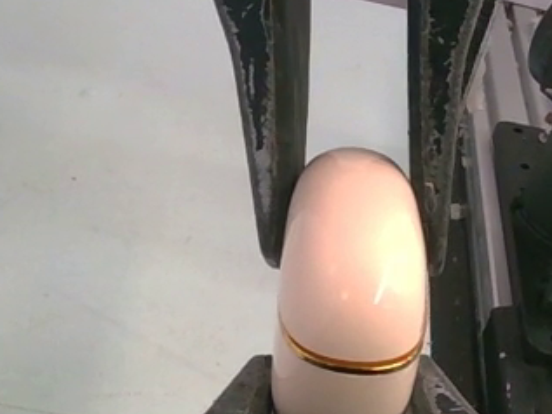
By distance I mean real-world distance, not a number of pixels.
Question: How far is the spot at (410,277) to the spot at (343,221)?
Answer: 1.3 cm

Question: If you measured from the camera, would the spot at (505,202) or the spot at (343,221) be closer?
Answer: the spot at (343,221)

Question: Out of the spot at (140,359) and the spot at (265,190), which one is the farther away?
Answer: the spot at (140,359)

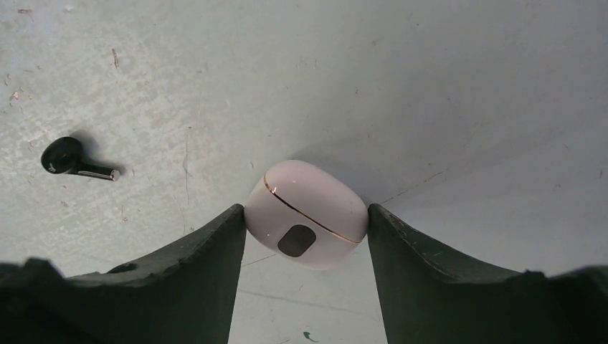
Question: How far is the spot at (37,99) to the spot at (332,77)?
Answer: 13.4 cm

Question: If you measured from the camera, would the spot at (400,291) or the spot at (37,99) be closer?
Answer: the spot at (400,291)

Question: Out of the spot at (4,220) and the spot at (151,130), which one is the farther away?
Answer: the spot at (4,220)

